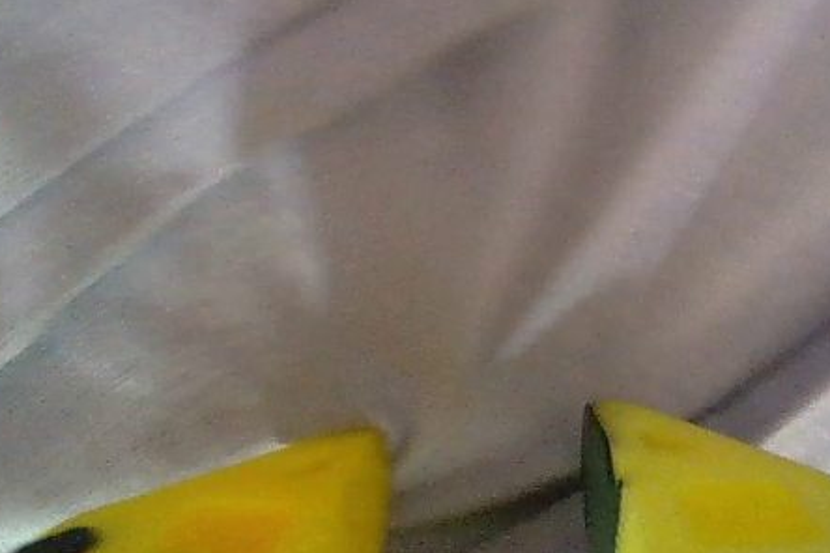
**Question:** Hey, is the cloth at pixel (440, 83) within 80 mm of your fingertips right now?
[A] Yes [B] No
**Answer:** A

